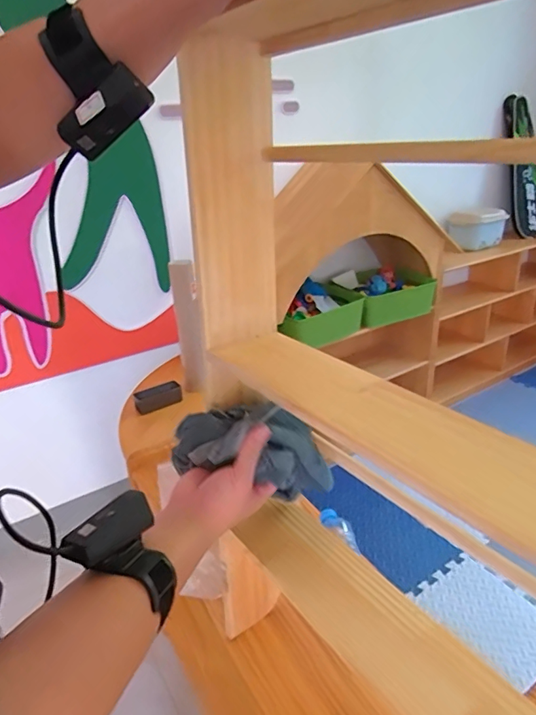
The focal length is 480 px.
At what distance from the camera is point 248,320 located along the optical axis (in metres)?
0.567

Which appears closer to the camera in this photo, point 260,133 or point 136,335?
point 260,133

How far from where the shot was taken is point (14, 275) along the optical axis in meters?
1.377

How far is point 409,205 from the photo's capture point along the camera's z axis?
5.368 ft

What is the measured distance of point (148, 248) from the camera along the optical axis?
1516mm

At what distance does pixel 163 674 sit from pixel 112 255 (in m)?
1.173

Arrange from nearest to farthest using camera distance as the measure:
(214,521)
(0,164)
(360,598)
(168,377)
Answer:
(0,164), (214,521), (360,598), (168,377)

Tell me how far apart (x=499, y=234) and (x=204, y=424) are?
6.312 ft

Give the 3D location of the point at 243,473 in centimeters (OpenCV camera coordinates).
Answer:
(-2.5, 12.0, 50.0)

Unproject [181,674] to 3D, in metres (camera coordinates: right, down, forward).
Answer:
(-0.217, 0.797, 1.235)

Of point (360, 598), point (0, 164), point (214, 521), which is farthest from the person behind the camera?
point (360, 598)

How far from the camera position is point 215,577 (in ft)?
2.692

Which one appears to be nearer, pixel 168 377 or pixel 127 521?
pixel 127 521

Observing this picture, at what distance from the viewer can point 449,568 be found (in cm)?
147.2

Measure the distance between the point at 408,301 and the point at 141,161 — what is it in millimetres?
1024

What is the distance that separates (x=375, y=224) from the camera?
4.969 ft

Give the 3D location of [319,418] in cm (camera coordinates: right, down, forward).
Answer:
(4.4, 5.2, 41.1)

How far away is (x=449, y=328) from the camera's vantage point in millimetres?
2288

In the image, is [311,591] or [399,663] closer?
[399,663]

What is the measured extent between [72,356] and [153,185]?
58.6 centimetres

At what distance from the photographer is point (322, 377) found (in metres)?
0.479

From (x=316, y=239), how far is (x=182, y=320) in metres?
0.544

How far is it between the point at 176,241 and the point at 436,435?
130.9 centimetres
